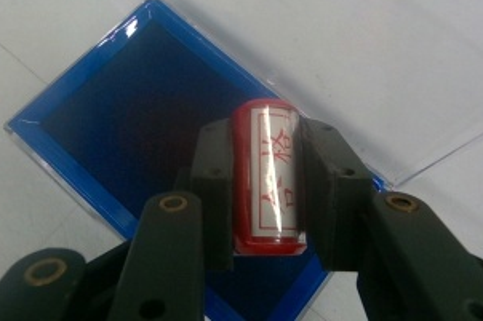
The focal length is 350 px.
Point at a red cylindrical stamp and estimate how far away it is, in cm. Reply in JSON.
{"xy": [269, 232], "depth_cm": 8.4}
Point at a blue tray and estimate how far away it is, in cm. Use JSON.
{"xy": [106, 128], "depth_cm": 14.1}
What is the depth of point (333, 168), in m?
0.075
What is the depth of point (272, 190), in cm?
8.7
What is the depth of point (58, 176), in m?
0.135
